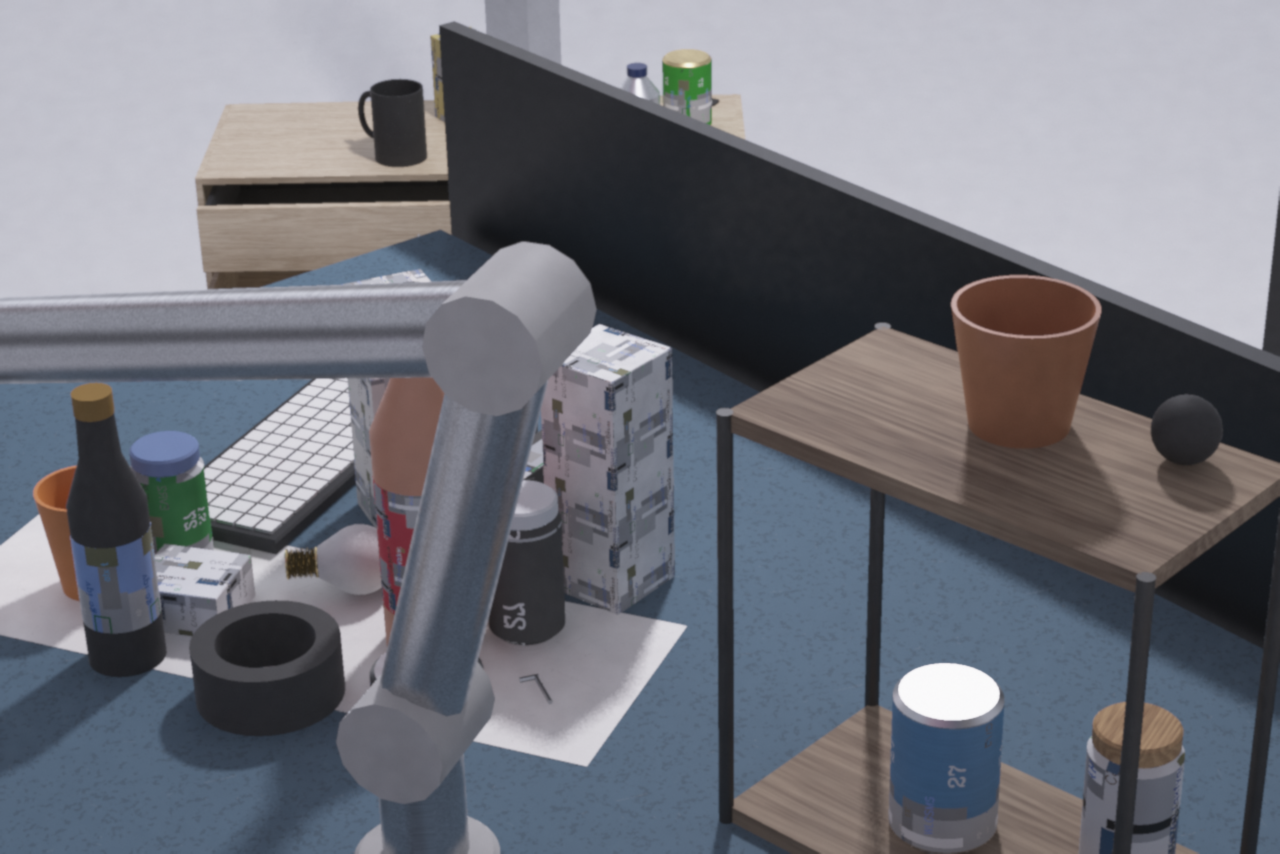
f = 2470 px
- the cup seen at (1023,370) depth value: 1.49m
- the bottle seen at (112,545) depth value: 1.84m
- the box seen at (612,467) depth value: 1.90m
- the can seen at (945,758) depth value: 1.62m
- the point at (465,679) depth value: 1.55m
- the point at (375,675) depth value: 1.83m
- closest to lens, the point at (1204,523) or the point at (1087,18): the point at (1204,523)
